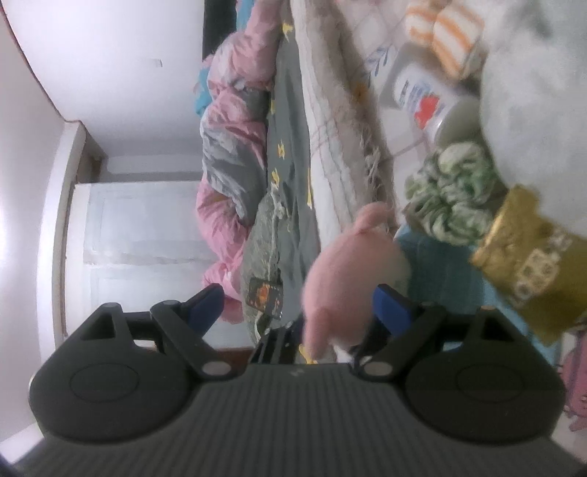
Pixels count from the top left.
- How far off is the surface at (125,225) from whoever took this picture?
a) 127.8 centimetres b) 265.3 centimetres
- b
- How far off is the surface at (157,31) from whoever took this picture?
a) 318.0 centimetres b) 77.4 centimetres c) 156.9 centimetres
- c
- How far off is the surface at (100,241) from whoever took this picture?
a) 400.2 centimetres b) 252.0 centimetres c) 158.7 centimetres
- b
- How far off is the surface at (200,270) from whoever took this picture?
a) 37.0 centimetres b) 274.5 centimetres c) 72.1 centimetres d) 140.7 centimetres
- b
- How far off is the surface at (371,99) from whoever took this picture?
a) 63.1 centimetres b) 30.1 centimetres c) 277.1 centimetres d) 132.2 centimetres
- b
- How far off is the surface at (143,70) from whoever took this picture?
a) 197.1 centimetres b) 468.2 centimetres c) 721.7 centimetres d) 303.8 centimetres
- a
